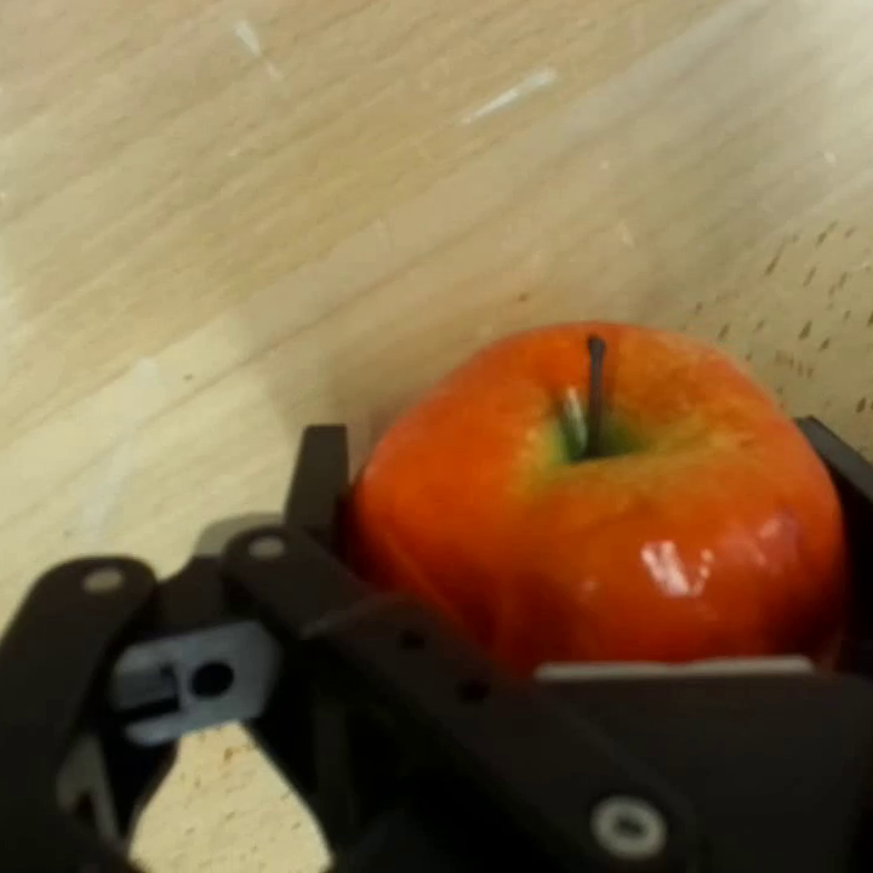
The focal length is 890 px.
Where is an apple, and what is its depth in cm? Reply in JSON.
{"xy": [598, 521], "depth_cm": 11.1}
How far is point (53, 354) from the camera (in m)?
0.158
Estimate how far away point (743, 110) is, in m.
0.154
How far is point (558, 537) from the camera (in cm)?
11.1
